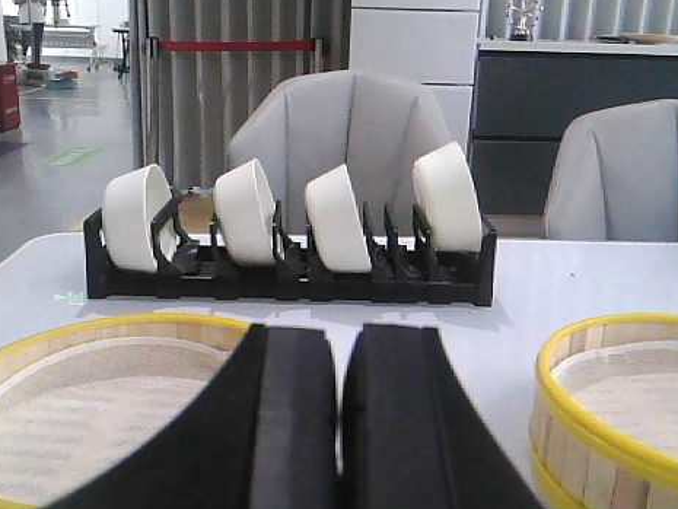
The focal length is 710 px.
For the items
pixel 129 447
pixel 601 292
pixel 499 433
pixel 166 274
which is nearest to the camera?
pixel 129 447

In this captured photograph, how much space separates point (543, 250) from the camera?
0.91m

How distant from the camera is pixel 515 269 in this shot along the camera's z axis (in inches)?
32.77

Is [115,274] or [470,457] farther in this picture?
[115,274]

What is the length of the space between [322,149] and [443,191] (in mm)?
881

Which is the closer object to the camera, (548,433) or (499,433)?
(548,433)

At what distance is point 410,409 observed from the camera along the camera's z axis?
0.303 feet

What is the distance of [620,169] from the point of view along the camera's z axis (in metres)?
1.08

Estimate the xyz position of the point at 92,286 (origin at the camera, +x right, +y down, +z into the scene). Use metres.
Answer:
(-0.242, 0.031, 0.707)

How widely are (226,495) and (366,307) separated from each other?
64.2cm

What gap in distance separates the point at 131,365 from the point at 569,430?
294 mm

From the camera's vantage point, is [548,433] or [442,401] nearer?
[442,401]

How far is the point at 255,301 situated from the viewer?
719 millimetres

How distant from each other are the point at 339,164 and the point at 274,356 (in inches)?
58.20

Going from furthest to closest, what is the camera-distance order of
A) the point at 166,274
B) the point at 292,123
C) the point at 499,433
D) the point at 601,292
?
the point at 292,123, the point at 601,292, the point at 166,274, the point at 499,433

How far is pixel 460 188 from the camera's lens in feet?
2.29

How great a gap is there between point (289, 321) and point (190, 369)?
0.17 m

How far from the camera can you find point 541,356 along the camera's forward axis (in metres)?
0.48

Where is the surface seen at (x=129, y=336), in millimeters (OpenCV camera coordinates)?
(-149, 58, 514)

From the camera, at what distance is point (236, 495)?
74 millimetres

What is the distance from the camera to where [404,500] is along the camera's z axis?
0.252 ft

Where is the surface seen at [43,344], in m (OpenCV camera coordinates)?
(-0.196, 0.059, 0.481)

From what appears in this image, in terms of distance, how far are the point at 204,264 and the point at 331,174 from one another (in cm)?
16.5
